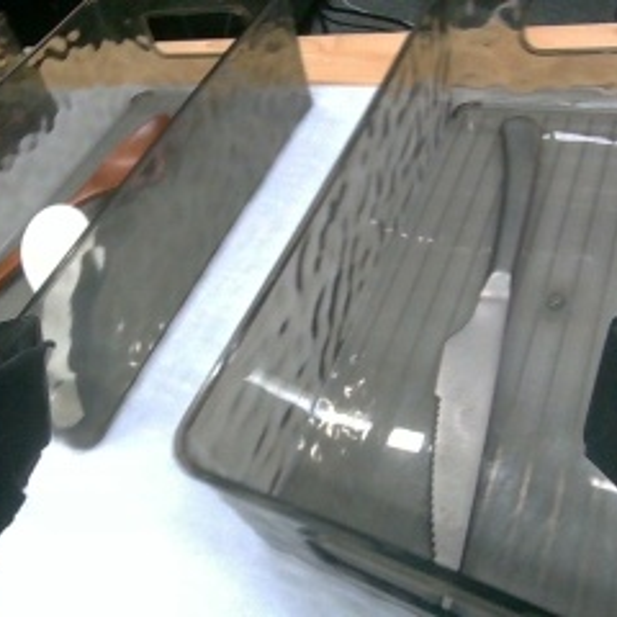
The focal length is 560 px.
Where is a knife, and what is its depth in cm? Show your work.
Location: (474, 345)
Opposite edges: (452, 336), (500, 345)
Apparent size = sqrt((500 - 452)**2 + (345 - 336)**2) = 49 px
Real size ~ 1.8 cm
Distance = focal length * real size / apparent size = 560 * 1.8 / 49 = 20.6 cm
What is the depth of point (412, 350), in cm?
22.7
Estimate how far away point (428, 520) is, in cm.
18.7
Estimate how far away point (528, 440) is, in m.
0.193
